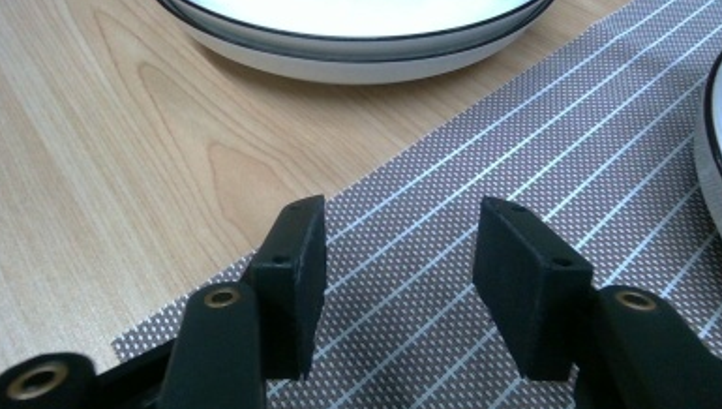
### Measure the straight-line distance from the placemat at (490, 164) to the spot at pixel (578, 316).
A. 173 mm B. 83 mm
B

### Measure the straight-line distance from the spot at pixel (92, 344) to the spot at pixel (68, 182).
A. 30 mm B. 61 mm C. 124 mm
B

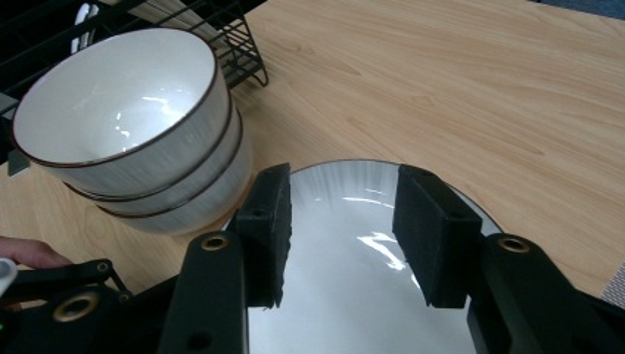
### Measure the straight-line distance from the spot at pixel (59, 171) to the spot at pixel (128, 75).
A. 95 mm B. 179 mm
A

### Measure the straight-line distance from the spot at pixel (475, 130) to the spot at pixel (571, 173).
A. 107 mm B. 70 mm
B

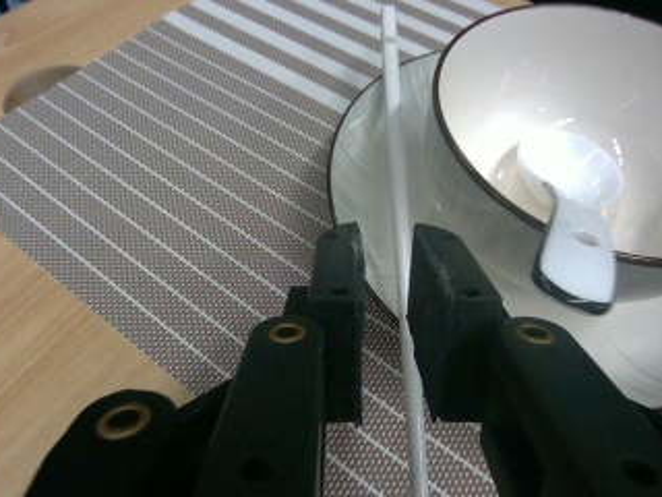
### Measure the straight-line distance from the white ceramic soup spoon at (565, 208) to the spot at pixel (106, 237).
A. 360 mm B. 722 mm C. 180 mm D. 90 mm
C

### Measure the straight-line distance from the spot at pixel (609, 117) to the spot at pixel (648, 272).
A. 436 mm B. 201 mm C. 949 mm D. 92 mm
D

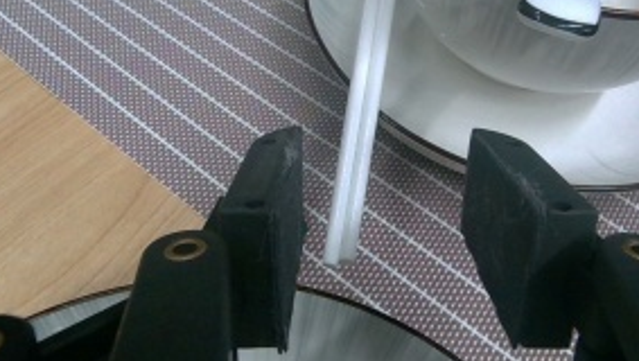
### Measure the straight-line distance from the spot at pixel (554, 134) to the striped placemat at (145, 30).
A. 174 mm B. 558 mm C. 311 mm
A

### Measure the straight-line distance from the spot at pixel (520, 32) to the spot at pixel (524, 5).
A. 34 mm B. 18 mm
A

